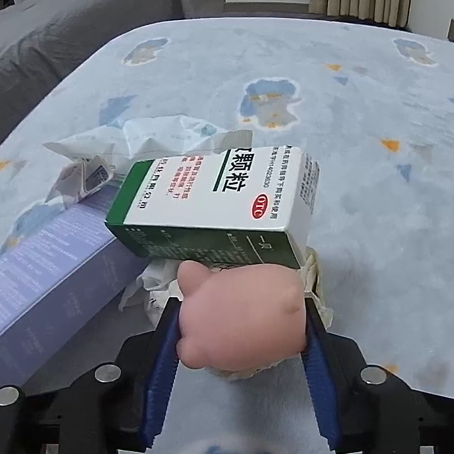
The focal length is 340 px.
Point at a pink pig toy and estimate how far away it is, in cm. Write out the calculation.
Pixel: (242, 319)
Opposite edges: (179, 317), (305, 317)
Size in the image = 305 - 179 = 126 px
Real size ≈ 3.8 cm
Depth = focal length × real size / size in the image = 340 × 3.8 / 126 = 10.3 cm
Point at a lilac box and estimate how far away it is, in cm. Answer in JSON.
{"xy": [3, 324], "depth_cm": 10.5}
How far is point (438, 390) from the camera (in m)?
0.132
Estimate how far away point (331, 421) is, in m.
0.066
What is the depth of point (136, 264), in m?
0.162
